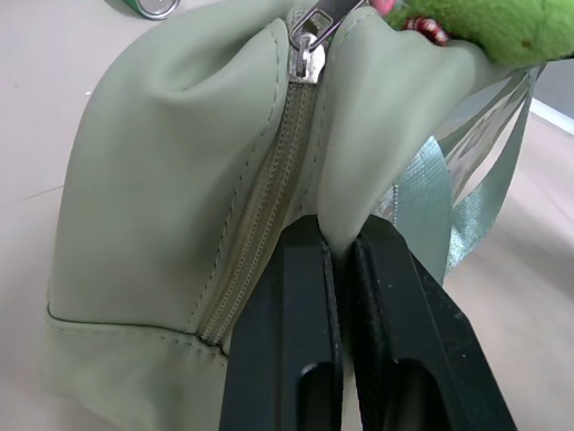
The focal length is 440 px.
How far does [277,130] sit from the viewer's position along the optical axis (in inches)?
3.73

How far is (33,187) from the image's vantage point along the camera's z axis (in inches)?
9.21

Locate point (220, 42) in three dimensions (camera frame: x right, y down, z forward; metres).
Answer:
(-0.015, -0.040, 0.099)

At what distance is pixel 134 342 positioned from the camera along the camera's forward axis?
0.381 ft

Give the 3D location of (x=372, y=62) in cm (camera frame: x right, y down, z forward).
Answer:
(1.7, -3.0, 8.4)

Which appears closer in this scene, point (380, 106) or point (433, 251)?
point (380, 106)

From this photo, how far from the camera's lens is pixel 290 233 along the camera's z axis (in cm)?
8.2

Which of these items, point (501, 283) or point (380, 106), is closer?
point (380, 106)

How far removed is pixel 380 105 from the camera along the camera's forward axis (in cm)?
8.1

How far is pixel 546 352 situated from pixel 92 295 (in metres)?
0.273

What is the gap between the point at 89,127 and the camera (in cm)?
9.8

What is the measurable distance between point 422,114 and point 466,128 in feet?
0.175

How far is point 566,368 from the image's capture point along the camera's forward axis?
0.266 m

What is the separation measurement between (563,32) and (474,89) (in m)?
0.020

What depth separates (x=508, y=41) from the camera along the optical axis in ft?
0.302

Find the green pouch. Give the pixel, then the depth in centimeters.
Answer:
[193,160], 9.6 centimeters

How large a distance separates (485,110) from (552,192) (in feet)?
1.301

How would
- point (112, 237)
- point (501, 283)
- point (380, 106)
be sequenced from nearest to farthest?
point (380, 106)
point (112, 237)
point (501, 283)
